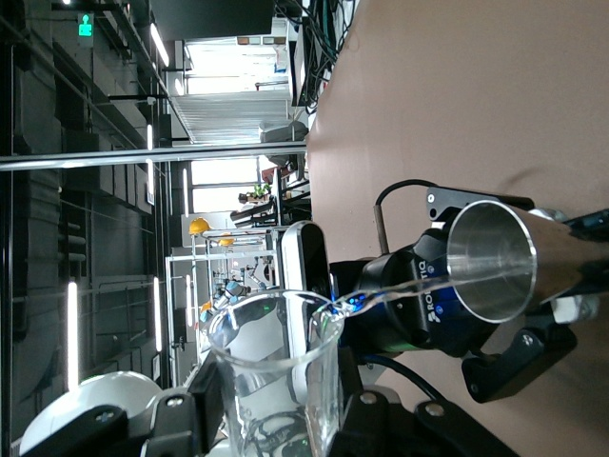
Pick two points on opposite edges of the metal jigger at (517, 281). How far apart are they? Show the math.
Actual span: about 4.4 cm
Opposite edges: (504, 321), (539, 217)
Span in pixels = sqrt((539 - 504)^2 + (321 - 217)^2) = 110 px
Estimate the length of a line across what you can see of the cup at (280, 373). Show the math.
Actual span: about 4.4 cm
Opposite edges: (221, 373), (338, 373)
Span in pixels = 338 - 221 = 117 px
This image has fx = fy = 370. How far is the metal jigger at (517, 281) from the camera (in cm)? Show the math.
Depth = focal length * actual span / span in pixels = 370 * 4.4 / 110 = 14.8 cm
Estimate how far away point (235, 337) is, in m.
0.16
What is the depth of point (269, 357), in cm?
16.9
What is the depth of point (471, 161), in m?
0.36
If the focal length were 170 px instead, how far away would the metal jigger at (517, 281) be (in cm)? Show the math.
Depth = focal length * actual span / span in pixels = 170 * 4.4 / 110 = 6.8 cm
